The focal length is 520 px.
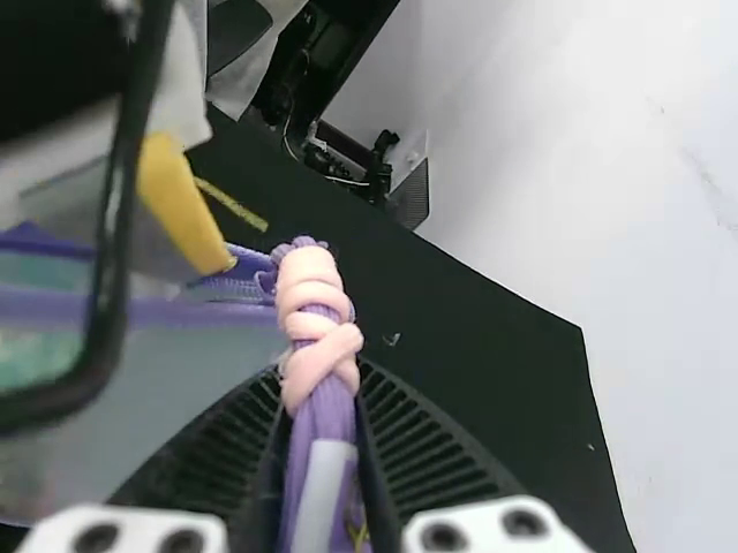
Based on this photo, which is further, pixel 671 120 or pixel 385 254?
pixel 671 120

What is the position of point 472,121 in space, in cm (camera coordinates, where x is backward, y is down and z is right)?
(-142.0, -40.6, 30.1)

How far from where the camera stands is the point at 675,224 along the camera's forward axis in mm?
740

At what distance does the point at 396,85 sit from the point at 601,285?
122.5 centimetres

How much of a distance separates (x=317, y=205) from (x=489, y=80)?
42.14 inches

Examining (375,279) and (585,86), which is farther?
(585,86)

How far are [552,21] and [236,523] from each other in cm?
142.6

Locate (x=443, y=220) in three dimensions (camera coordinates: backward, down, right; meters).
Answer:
(-1.337, -0.130, 0.211)

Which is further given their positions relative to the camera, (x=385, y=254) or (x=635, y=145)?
(x=635, y=145)

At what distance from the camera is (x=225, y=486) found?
85 mm

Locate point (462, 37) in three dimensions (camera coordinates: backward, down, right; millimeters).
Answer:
(-1627, -725, 316)

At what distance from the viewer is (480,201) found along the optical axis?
4.001 feet

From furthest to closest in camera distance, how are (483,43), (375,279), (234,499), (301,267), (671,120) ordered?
(483,43) → (671,120) → (375,279) → (301,267) → (234,499)

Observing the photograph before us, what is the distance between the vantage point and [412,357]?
0.500 metres

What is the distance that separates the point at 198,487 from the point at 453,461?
0.042 metres

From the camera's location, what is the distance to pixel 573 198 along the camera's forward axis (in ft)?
3.104

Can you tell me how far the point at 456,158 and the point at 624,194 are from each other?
62.2 cm

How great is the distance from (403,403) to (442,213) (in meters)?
1.288

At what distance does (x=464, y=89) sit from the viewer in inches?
61.10

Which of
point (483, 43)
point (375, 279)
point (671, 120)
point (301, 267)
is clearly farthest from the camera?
point (483, 43)

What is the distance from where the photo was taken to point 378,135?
75.71 inches

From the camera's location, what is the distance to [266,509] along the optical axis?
0.294 feet

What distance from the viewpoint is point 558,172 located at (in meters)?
1.012
